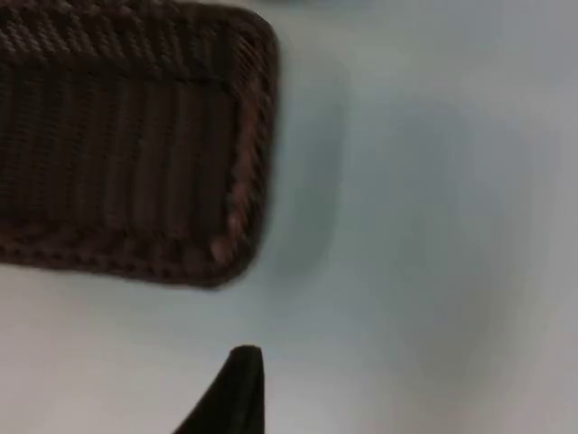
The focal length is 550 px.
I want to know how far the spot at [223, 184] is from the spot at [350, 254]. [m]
Measured point to point, the spot at [223, 184] and the spot at [350, 254] are 0.11 m apart.
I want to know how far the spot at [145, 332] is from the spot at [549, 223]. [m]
Measured point to point, the spot at [145, 332] and the spot at [549, 223] are 0.31 m apart.
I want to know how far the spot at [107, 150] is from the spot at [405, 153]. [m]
Measured point to point, the spot at [107, 150] and the spot at [405, 153] are 0.23 m apart.
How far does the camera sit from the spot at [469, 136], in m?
The camera is separated from the spot at [469, 136] by 0.43 m.
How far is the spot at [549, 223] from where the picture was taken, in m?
The depth of the spot at [549, 223] is 0.41 m.
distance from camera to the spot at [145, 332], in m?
In camera coordinates, the spot at [145, 332] has a depth of 0.40 m.
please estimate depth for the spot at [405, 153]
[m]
The spot at [405, 153] is at a depth of 0.43 m.
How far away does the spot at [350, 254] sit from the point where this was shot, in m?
The distance between the lens and the spot at [350, 254] is 0.41 m.
